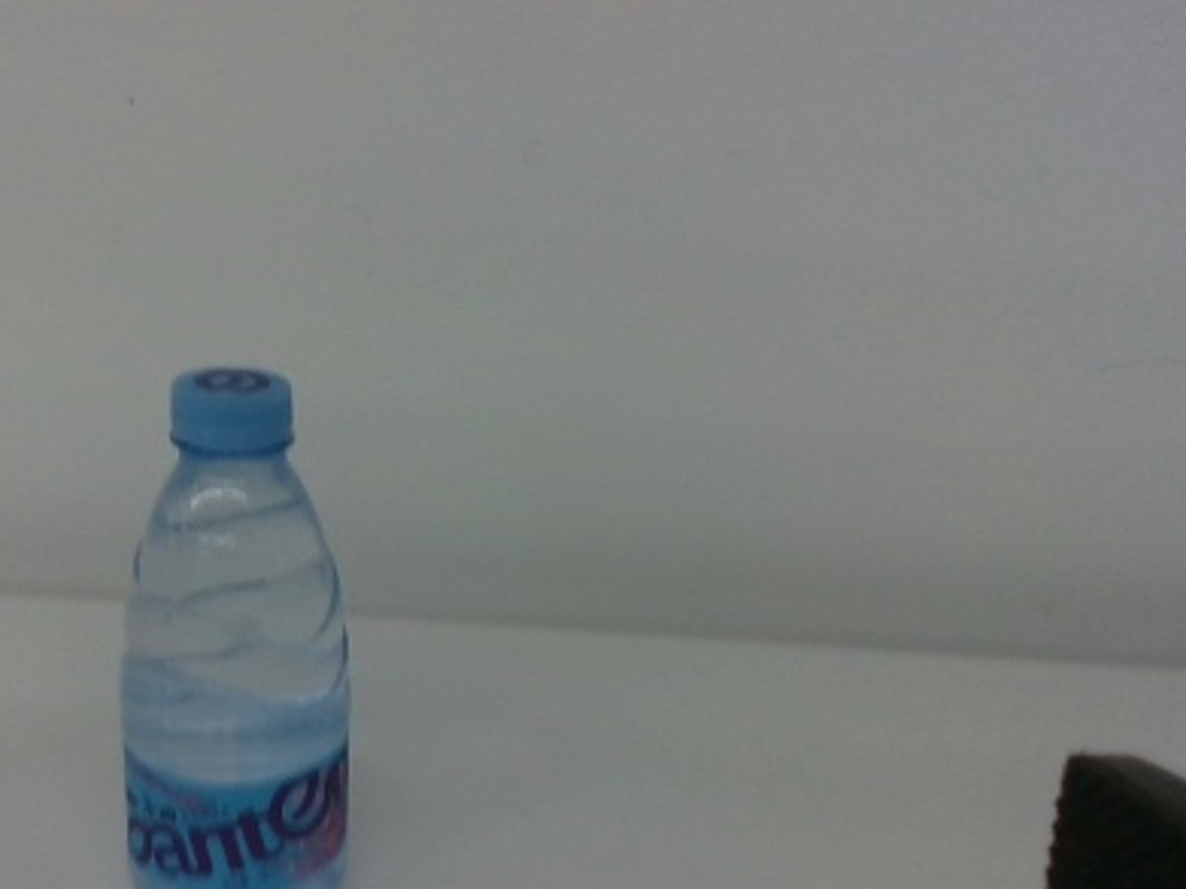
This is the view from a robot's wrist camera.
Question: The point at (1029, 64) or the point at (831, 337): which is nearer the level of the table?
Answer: The point at (831, 337)

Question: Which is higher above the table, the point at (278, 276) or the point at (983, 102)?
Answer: The point at (983, 102)

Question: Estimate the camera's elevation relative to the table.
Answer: 0.287 m

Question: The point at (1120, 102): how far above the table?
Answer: 0.234 m

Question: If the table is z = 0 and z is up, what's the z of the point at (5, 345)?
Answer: 0.089 m

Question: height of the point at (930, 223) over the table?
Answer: 0.180 m

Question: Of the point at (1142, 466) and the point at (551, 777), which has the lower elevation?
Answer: The point at (551, 777)

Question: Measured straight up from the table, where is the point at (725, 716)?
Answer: 0.000 m

